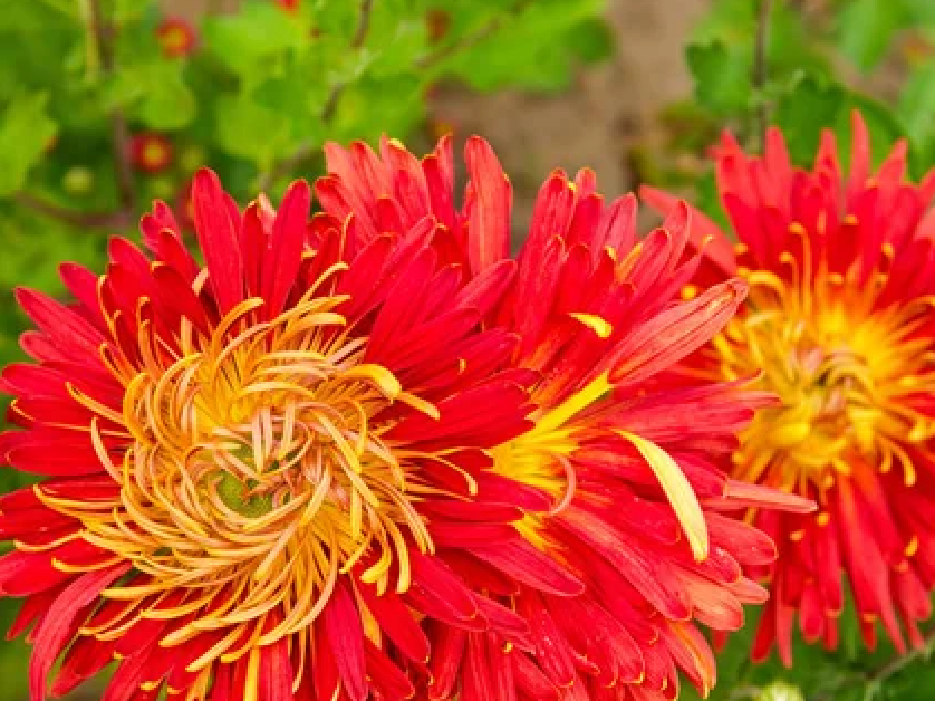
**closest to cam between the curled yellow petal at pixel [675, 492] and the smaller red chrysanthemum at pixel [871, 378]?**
The curled yellow petal.

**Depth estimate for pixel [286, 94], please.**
12.1 in.

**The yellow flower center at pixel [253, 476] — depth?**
9.3 in.

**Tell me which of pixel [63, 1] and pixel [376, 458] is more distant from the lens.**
Pixel [63, 1].

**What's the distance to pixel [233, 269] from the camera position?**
9.2 in.

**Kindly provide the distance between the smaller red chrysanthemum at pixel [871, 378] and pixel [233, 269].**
3.9 in.

